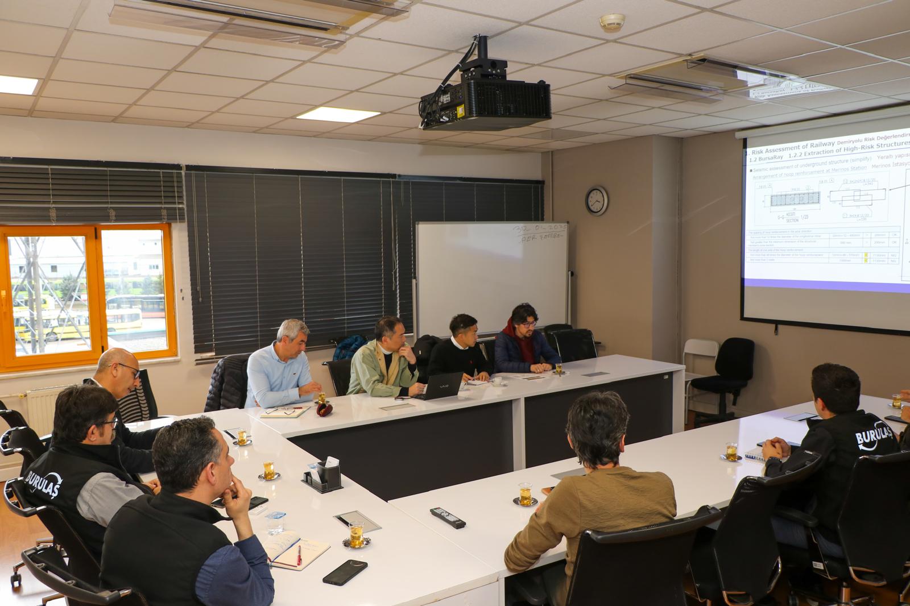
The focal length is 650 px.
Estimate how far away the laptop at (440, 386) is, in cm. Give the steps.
Edge pixels: (418, 396), (459, 390)
Physical size ≈ 26.3 cm
Size in pixels = sqrt((459 - 418)^2 + (396 - 390)^2) = 41 px
Distance from the camera = focal length * physical size / size in pixels = 650 * 26.3 / 41 = 417.0 cm
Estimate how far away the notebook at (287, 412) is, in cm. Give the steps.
Edge pixels: (261, 412), (305, 411)
Physical size ≈ 26.2 cm
Size in pixels = sqrt((305 - 261)^2 + (412 - 411)^2) = 44 px
Distance from the camera = focal length * physical size / size in pixels = 650 * 26.2 / 44 = 387.0 cm
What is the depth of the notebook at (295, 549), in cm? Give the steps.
Edge pixels: (264, 543), (329, 547)
Physical size ≈ 21.3 cm
Size in pixels = sqrt((329 - 264)^2 + (547 - 543)^2) = 65 px
Distance from the camera = focal length * physical size / size in pixels = 650 * 21.3 / 65 = 213.0 cm
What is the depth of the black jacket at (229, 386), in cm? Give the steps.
Edge pixels: (226, 356), (226, 409)
Physical size ≈ 35.7 cm
Size in pixels = 409 - 356 = 53 px
Distance from the camera = focal length * physical size / size in pixels = 650 * 35.7 / 53 = 437.8 cm
